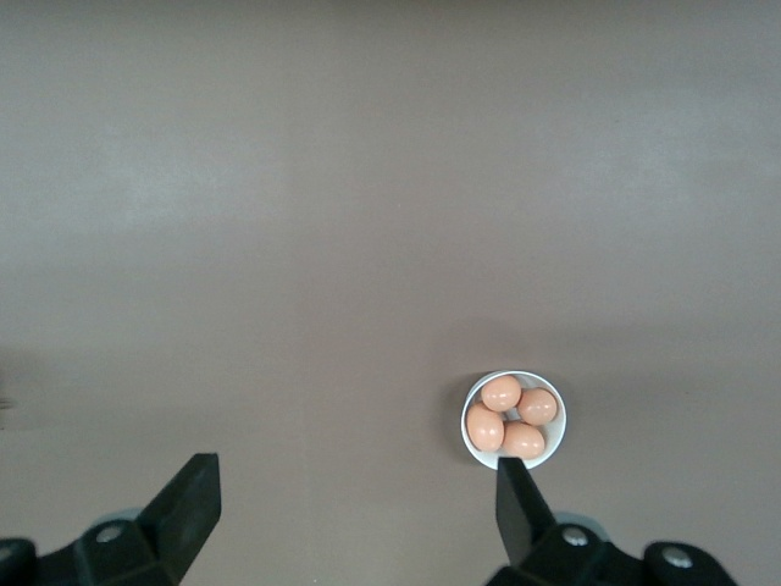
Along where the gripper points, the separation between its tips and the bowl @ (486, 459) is 35.5 centimeters.
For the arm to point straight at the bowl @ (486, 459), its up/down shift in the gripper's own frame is 17.1 centimeters down.
